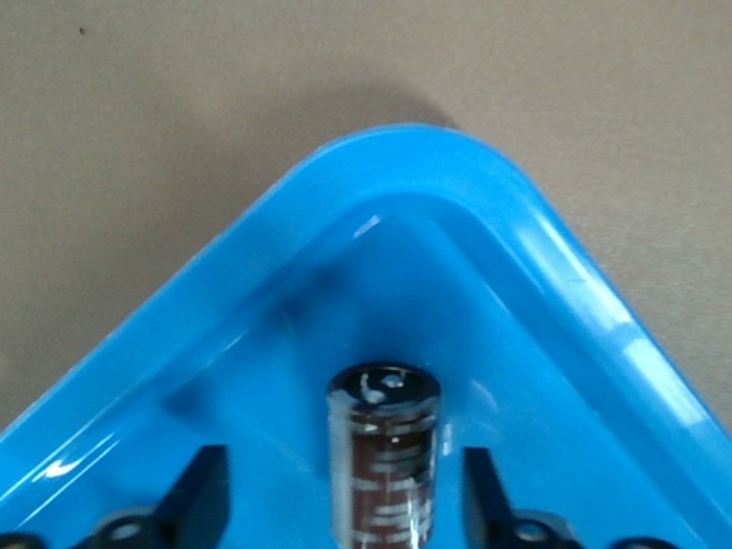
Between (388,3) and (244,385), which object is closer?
(388,3)

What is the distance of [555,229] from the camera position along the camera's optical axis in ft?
0.416

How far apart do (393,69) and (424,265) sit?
0.052m

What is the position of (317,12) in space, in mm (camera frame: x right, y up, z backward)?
(-12, 65, -145)

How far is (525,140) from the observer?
150 mm

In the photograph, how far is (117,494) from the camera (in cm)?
18.7

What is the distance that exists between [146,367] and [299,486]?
0.225 ft

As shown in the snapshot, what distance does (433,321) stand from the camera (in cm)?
16.4

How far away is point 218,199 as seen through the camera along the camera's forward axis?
160 mm

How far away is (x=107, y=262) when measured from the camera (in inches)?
6.61

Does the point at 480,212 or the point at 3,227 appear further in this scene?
the point at 3,227

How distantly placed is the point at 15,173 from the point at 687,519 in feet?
0.729

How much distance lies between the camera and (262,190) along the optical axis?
158 millimetres

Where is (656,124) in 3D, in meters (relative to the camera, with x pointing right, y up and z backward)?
(0.074, 0.038, -0.146)

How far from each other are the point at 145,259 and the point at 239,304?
4.6cm

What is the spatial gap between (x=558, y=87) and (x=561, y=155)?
17 millimetres

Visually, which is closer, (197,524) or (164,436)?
(197,524)

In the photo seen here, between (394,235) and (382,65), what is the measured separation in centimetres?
4.4

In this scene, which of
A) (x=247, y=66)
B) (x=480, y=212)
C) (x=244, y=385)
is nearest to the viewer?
(x=480, y=212)

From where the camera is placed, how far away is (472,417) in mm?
172

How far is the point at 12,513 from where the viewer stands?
0.564 feet

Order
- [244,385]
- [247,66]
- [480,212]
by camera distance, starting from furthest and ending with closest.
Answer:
[244,385], [247,66], [480,212]

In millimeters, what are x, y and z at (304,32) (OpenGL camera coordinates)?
(-15, 61, -146)
